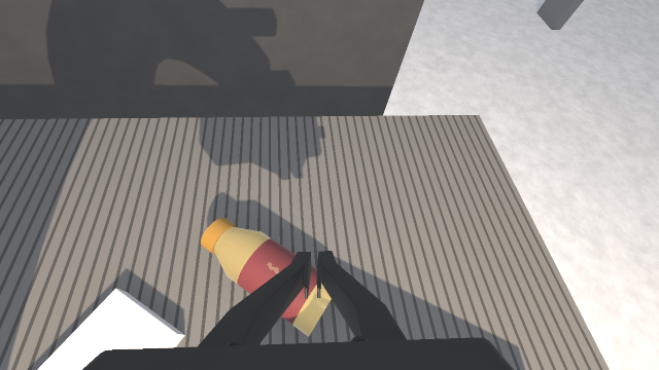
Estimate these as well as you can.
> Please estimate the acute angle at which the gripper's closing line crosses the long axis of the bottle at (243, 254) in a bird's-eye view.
34°
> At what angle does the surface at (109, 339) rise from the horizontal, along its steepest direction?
0°
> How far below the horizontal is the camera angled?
59°
